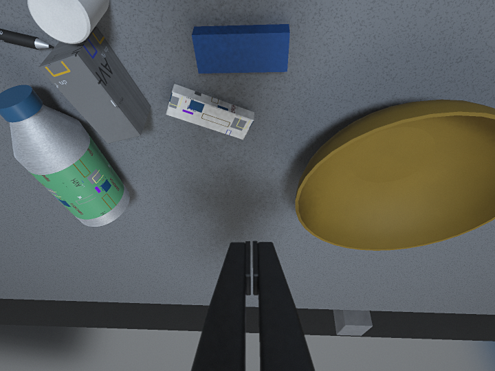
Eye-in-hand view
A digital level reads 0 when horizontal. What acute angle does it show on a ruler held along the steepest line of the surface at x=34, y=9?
roughly 1 degree
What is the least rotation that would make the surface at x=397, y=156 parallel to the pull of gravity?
roughly 90 degrees
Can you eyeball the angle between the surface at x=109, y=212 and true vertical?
roughly 46 degrees
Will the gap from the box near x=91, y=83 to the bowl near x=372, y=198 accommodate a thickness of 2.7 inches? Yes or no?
yes
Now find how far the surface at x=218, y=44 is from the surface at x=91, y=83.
roughly 3.6 inches
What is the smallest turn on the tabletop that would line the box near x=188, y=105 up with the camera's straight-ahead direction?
roughly 69 degrees
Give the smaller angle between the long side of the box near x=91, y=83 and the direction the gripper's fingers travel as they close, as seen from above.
roughly 73 degrees
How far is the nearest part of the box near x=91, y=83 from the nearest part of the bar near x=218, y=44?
roughly 2.3 inches
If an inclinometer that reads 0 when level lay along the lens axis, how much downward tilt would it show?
roughly 38 degrees
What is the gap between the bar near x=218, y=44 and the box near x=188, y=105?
roughly 1.0 inches
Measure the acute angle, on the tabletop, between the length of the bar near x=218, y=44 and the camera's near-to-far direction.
roughly 86 degrees
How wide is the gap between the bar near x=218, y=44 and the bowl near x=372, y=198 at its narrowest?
roughly 2.5 inches
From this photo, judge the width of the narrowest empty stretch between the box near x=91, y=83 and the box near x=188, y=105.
roughly 0.6 inches
